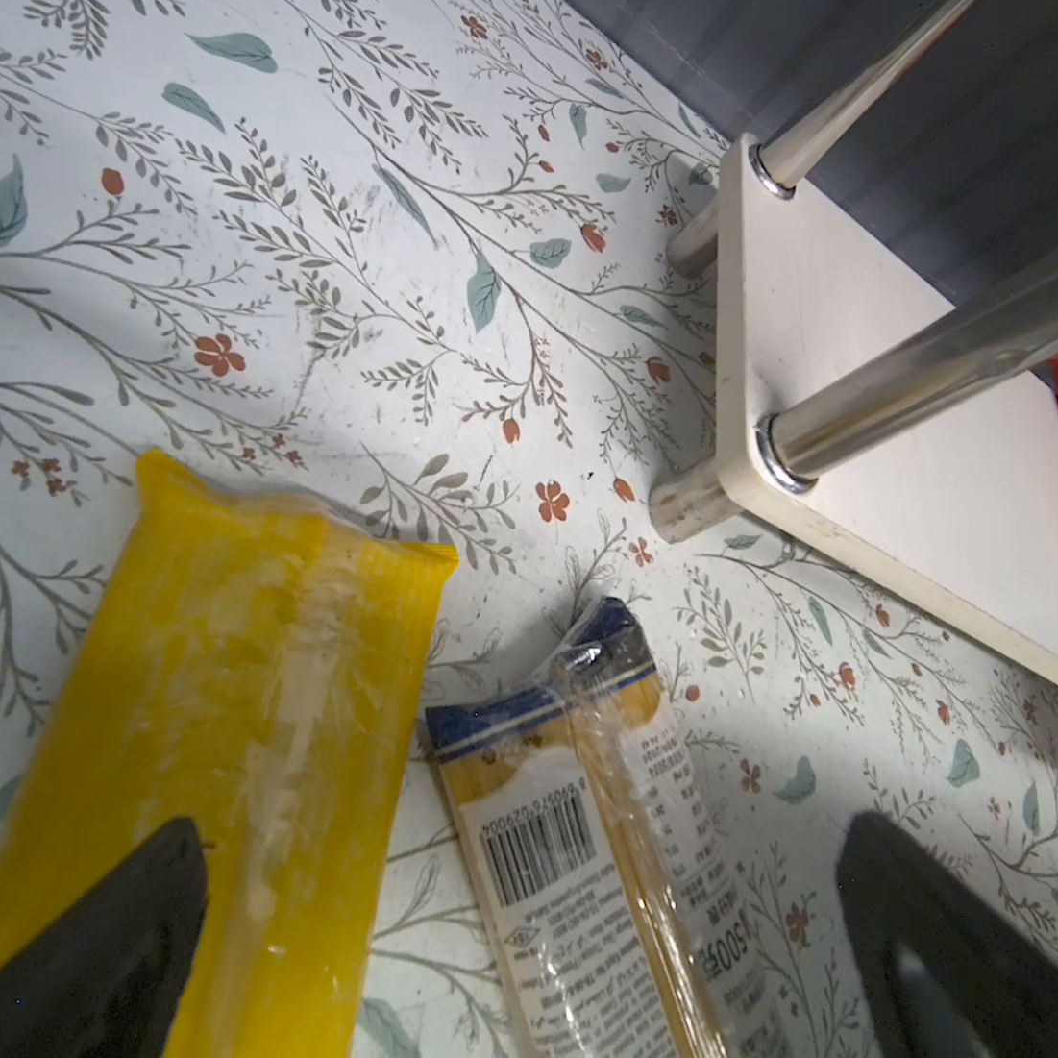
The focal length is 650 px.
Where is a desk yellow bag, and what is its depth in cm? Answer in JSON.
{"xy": [236, 707], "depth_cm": 14.9}
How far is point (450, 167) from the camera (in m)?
0.298
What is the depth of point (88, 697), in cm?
14.1
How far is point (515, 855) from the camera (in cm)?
17.2
